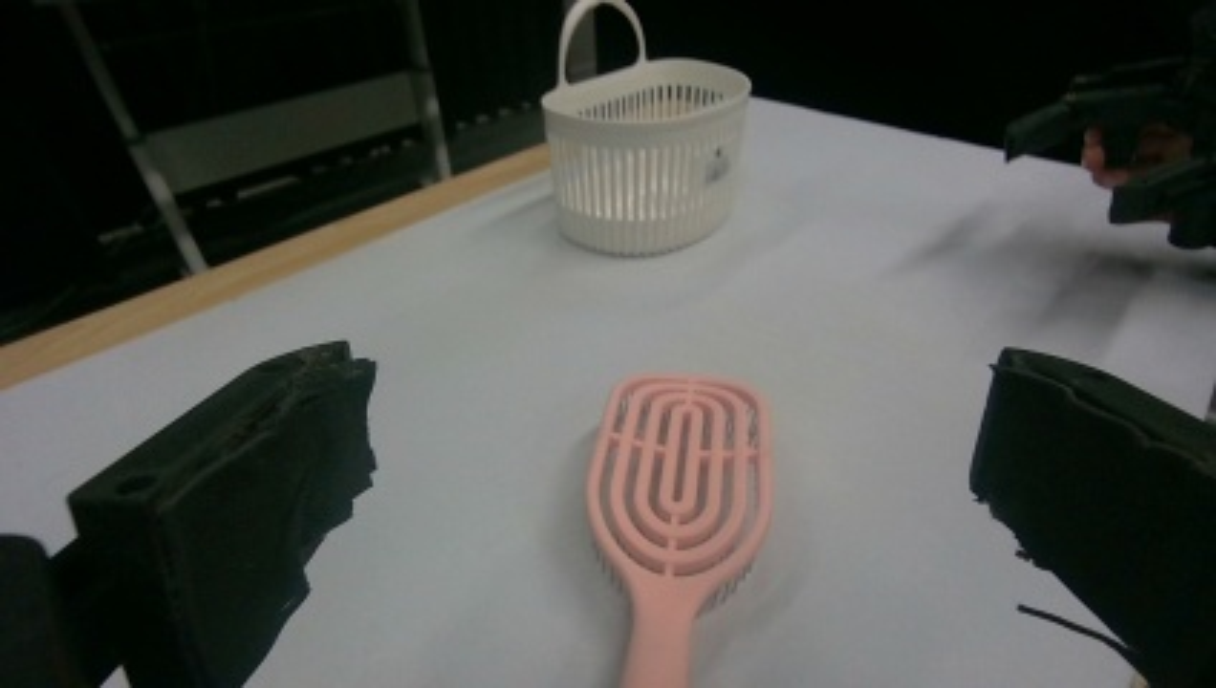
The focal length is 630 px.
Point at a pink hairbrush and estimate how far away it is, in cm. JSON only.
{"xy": [681, 462], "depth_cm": 26.3}
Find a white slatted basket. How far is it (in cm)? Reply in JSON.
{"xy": [643, 124], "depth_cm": 38.9}
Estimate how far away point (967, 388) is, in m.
0.34
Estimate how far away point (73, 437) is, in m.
0.33
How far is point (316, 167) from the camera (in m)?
2.01
